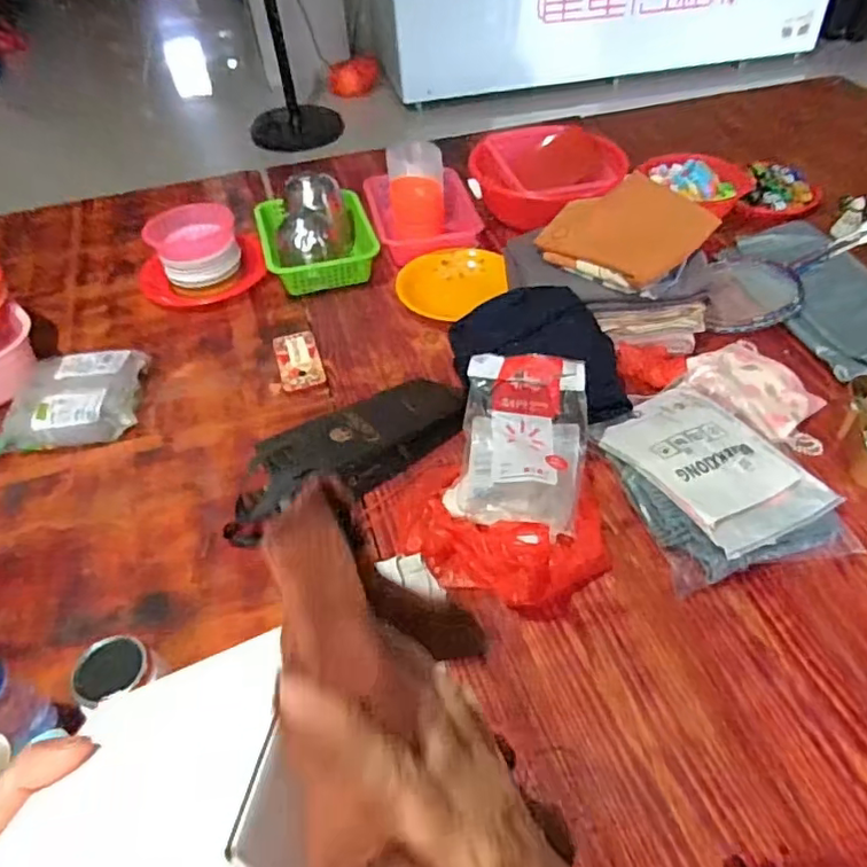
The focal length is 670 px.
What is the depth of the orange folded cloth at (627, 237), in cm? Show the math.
Edge pixels: (535, 243), (720, 220)
Real size ≈ 33.5 cm
Size in pixels = √((720 − 535)² + (243 − 220)²) = 186 px
Depth = focal length × real size ÷ size in pixels = 670 × 33.5 ÷ 186 = 120.7 cm
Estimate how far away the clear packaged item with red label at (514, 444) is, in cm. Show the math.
Edge pixels: (553, 356), (553, 536)
Real size ≈ 26.3 cm
Size in pixels = 536 − 356 = 180 px
Depth = focal length × real size ÷ size in pixels = 670 × 26.3 ÷ 180 = 97.9 cm
